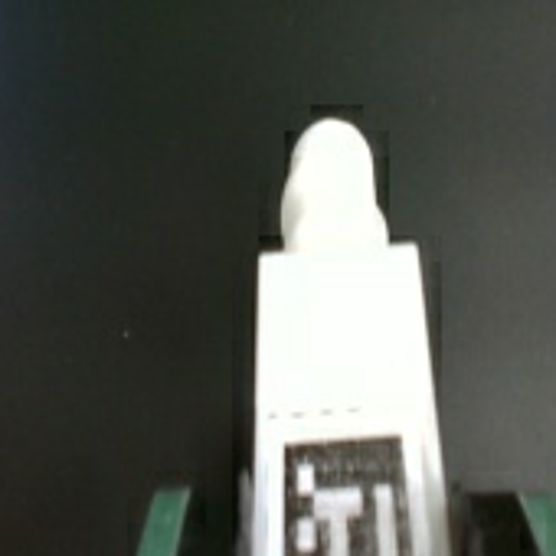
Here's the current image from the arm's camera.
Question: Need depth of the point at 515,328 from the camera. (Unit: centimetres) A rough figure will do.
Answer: 12 centimetres

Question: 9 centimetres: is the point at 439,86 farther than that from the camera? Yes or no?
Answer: Yes

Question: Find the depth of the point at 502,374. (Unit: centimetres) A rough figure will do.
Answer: 12 centimetres

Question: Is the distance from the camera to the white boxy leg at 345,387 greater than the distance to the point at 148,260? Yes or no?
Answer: No

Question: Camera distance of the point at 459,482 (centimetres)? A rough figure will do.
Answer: 11 centimetres

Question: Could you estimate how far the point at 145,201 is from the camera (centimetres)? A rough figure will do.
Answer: 15 centimetres

